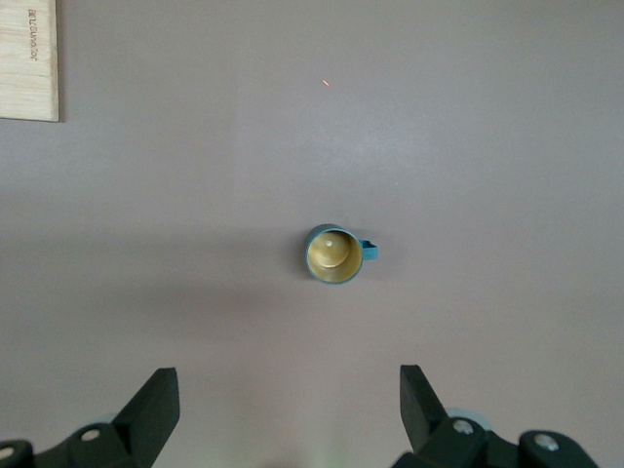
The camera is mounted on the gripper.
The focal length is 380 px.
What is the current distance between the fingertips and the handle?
approx 0.401 meters
